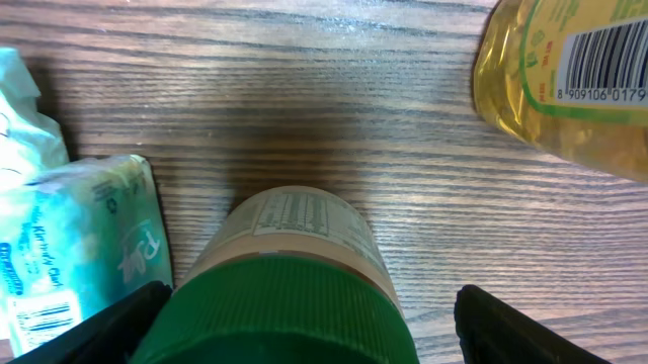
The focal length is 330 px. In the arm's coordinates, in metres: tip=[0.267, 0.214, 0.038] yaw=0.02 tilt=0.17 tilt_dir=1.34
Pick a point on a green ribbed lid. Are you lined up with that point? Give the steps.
Green ribbed lid: pixel (294, 302)
Spot straight below the gripper: (316, 233)
Gap right in the image ≈ -0.006 m
Gap up in the image ≈ 0.019 m (measured in the arm's xy plane; from this camera angle, the point appears below the landing spot)
Image right, in the arm's axes = (cos(yaw), sin(yaw)) = (cos(0.02), sin(0.02)) = (1.000, 0.020)
Image up, in the arm's axes = (-sin(yaw), cos(yaw)) = (-0.020, 1.000)
Move = gap right * image right + gap up * image up = -0.006 * (1.000, 0.020) + 0.019 * (-0.020, 1.000) = (-0.006, 0.019) m
Target = tip + move = (0.267, 0.214) + (-0.006, 0.019) = (0.261, 0.233) m
Length of the move = sqrt((-0.006)^2 + 0.019^2) = 0.01992 m
Lined up (within 0.02 m)? 0.01992 < 0.02, so yes
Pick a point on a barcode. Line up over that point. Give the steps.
Barcode: pixel (567, 82)
Spot straight below the gripper: (316, 233)
Gap right in the image ≈ 0.060 m
Gap up in the image ≈ 0.062 m
Image right, in the arm's axes = (cos(yaw), sin(yaw)) = (cos(0.02), sin(0.02)) = (1.000, 0.020)
Image up, in the arm's axes = (-sin(yaw), cos(yaw)) = (-0.020, 1.000)
Move = gap right * image right + gap up * image up = 0.060 * (1.000, 0.020) + 0.062 * (-0.020, 1.000) = (0.059, 0.063) m
Target = tip + move = (0.267, 0.214) + (0.059, 0.063) = (0.326, 0.277) m
Length of the move = sqrt(0.059^2 + 0.063^2) = 0.086 m
Lined up before the move (within 0.02 m)? 0.086 >= 0.02, so no
